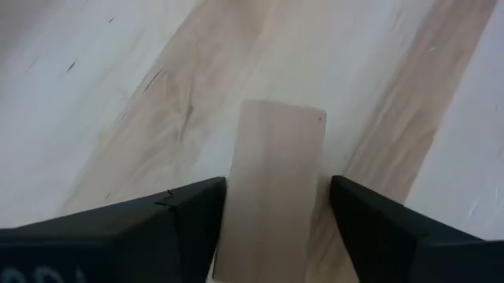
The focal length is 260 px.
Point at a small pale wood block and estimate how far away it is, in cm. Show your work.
Pixel: (272, 189)
Edges: (229, 189), (314, 201)
Span in pixels = √((314 − 229)² + (201 − 189)²) = 86 px
True span ≈ 3.4 cm
Distance = focal length × true span / span in pixels = 260 × 3.4 / 86 = 10.3 cm
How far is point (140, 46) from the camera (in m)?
0.116
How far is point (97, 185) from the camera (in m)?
0.106
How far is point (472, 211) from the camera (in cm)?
9.9
